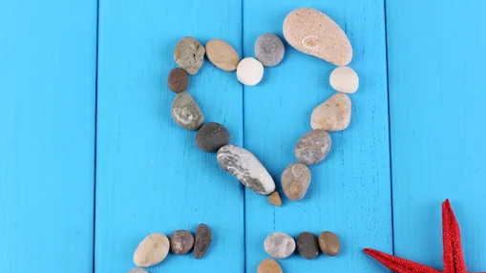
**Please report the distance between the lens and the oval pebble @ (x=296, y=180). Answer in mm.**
The camera is 573 mm from the oval pebble @ (x=296, y=180).

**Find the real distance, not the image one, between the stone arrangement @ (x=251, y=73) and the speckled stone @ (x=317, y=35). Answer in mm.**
My estimate is 48 mm.

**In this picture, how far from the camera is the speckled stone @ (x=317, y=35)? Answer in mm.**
Approximately 585 mm.

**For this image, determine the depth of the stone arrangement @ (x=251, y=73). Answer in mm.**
Looks like 588 mm.

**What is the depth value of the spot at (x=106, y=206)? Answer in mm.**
The depth is 589 mm.

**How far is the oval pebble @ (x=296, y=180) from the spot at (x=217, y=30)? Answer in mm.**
Straight line: 115 mm.

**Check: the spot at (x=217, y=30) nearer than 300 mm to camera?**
Nope

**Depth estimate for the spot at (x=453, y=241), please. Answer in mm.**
The spot at (x=453, y=241) sits about 557 mm away.

